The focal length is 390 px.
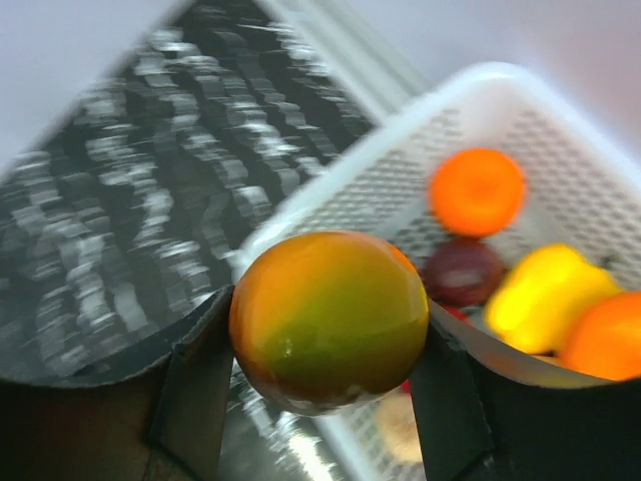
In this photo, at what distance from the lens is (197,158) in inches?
18.49

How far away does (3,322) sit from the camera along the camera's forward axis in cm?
51.1

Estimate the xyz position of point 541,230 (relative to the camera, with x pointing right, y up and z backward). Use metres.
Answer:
(0.186, 0.012, -0.335)

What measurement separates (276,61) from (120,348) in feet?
1.26

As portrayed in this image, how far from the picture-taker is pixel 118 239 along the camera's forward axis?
1.580ft

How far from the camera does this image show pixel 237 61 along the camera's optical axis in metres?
0.48

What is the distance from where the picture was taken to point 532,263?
0.29m

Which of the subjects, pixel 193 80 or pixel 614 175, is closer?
pixel 614 175

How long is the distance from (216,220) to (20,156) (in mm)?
336

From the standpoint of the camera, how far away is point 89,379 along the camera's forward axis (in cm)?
6.5

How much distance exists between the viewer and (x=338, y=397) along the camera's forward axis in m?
0.10

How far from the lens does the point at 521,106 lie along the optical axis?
11.31 inches

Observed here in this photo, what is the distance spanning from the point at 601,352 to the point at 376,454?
6.08 inches

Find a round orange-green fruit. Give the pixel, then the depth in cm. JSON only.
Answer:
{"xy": [332, 301], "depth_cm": 9.8}

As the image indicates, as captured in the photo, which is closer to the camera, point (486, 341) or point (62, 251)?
point (486, 341)

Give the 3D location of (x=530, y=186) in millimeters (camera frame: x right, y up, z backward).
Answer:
(173, 49, -327)

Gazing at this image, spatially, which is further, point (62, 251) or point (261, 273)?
point (62, 251)

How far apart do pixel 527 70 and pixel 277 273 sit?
0.888ft
